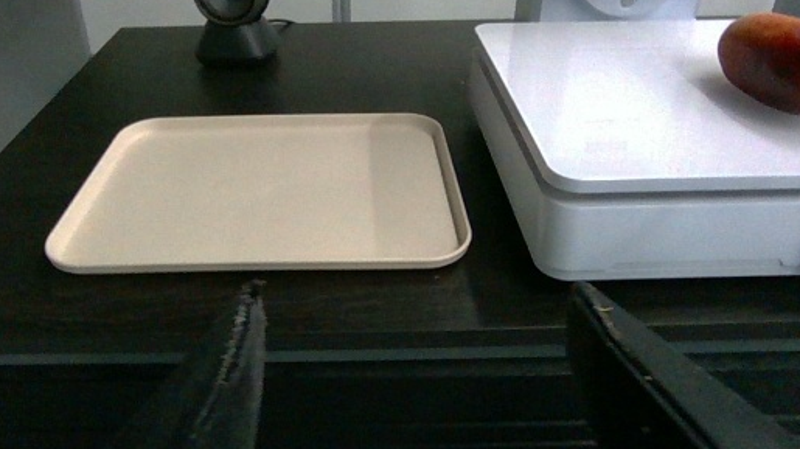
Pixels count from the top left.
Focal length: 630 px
Tell me whether the mango is left or right of the end effector. Return JSON.
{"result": "right"}
